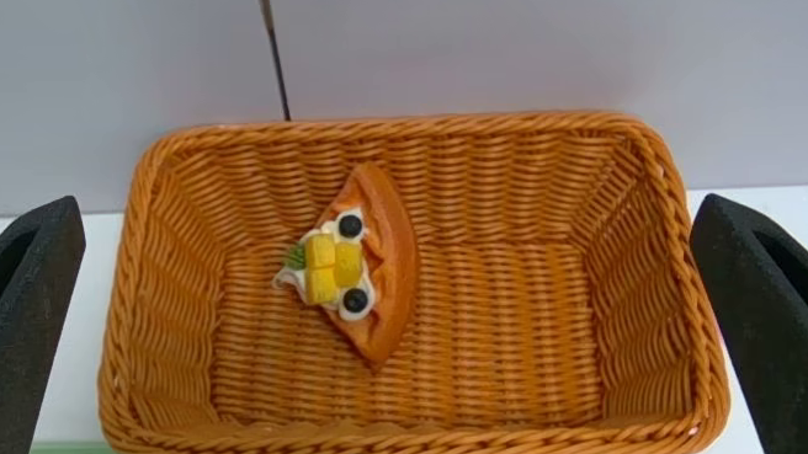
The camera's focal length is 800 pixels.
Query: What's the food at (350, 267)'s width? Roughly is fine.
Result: approximately 7 cm
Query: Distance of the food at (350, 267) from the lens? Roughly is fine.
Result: approximately 42 cm
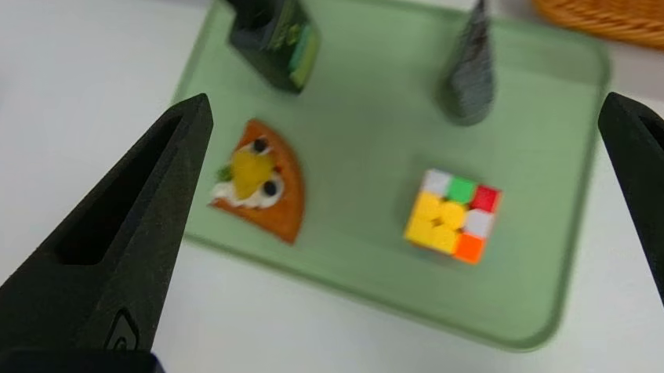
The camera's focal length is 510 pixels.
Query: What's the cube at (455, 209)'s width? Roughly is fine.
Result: approximately 6 cm
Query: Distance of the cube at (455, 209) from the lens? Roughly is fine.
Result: approximately 37 cm
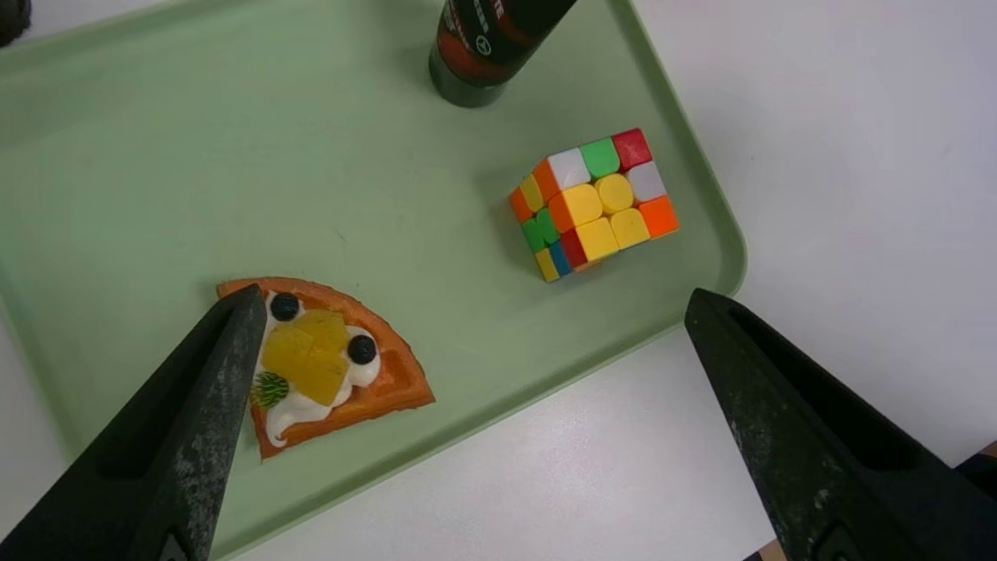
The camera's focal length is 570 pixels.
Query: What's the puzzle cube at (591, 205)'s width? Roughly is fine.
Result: approximately 7 cm
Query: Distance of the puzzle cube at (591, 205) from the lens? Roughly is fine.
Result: approximately 27 cm
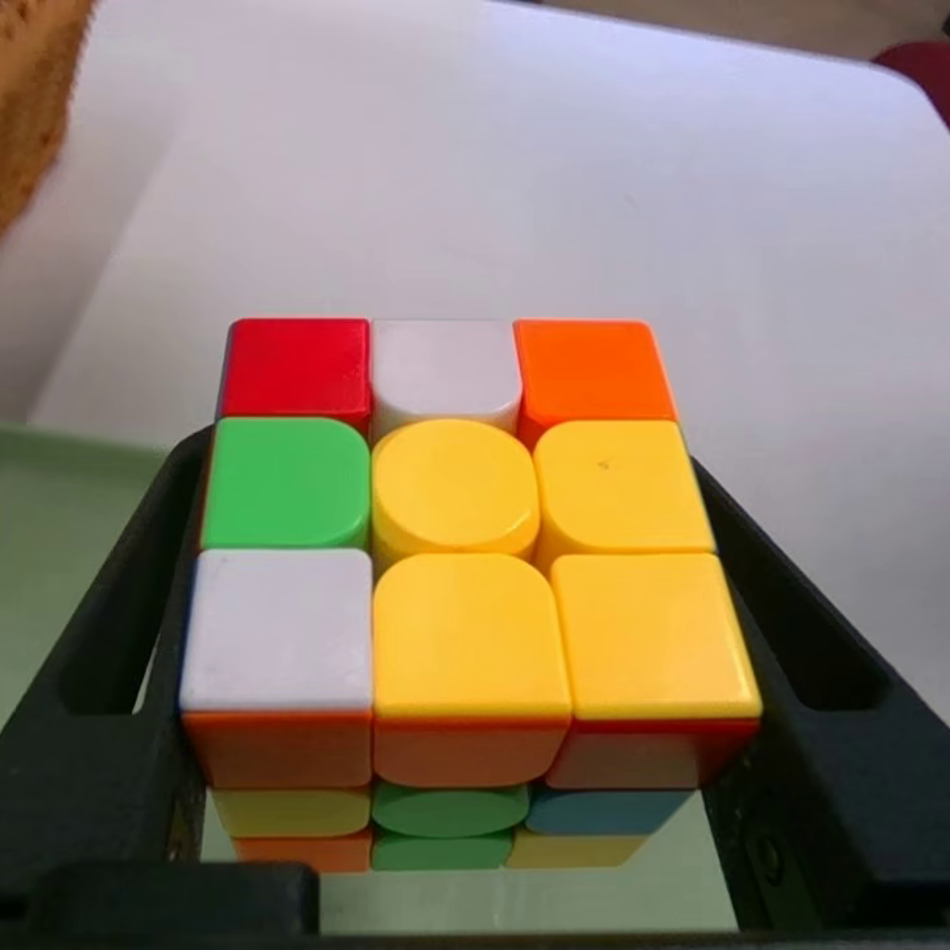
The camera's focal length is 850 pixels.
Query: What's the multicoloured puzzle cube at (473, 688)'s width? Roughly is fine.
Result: approximately 6 cm
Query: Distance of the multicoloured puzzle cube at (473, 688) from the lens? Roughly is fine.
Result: approximately 8 cm
